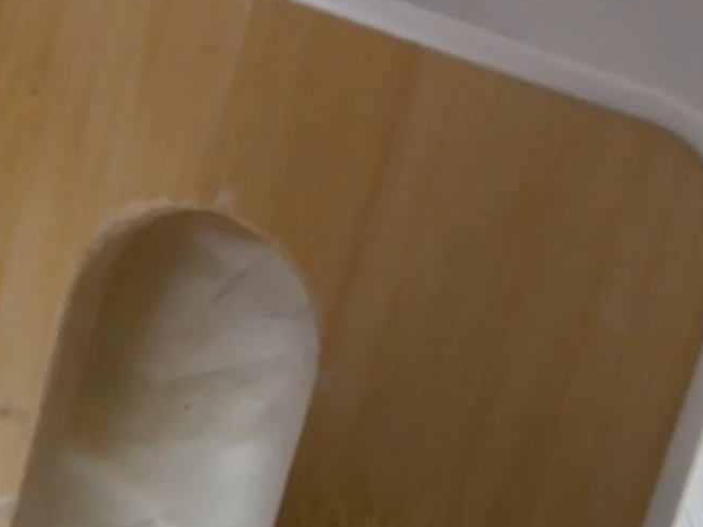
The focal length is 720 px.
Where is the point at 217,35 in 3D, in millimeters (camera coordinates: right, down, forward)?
(-14, -23, 83)

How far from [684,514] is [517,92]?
0.133 meters

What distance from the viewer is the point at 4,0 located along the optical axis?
88mm

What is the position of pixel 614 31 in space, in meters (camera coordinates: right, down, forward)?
(0.059, -0.048, 0.154)

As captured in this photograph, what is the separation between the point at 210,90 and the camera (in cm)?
8.4

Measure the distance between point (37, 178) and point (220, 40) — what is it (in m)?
0.026

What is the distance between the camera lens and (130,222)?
8.8cm

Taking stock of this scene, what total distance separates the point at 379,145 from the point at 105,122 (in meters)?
0.031

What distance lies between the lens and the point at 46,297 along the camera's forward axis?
0.293 ft

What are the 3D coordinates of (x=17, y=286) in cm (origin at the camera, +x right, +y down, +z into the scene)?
(-3.8, 0.3, 9.0)

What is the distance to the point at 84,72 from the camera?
3.42 inches

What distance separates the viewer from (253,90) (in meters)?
0.083

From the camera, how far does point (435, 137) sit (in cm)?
7.9

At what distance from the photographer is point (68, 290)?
8.9 centimetres

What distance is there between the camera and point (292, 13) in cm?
8.2
